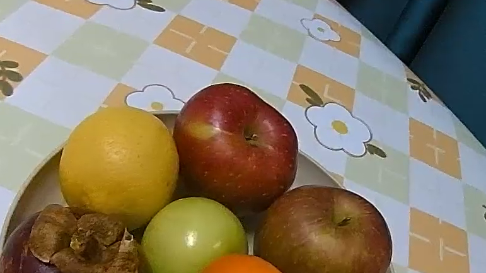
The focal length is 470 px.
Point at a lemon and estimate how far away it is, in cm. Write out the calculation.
Location: (120, 160)
Edges: (65, 144), (177, 185)
Apparent size = √((177 - 65)² + (185 - 144)²) = 119 px
Physical size ≈ 5.3 cm
Distance from the camera = focal length × physical size / apparent size = 470 × 5.3 / 119 = 20.9 cm
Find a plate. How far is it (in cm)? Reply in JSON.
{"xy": [34, 186], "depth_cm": 20.1}
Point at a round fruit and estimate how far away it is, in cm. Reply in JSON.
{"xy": [193, 239], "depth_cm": 18.7}
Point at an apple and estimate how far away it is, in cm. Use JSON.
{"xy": [236, 145], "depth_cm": 21.5}
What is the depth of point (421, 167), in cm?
35.4
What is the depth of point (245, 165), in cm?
21.4
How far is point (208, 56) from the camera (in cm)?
34.7
